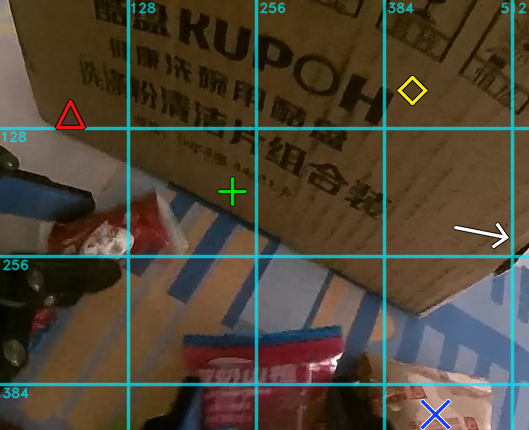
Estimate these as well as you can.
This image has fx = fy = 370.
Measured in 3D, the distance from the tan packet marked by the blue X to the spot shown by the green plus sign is 4.6 in.
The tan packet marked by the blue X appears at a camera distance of 4.2 in.
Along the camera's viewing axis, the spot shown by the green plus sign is 6.0 in out.
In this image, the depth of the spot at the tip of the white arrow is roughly 3.7 in.
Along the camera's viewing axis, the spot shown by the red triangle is 6.5 in out.
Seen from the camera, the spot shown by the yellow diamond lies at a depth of 3.2 in.
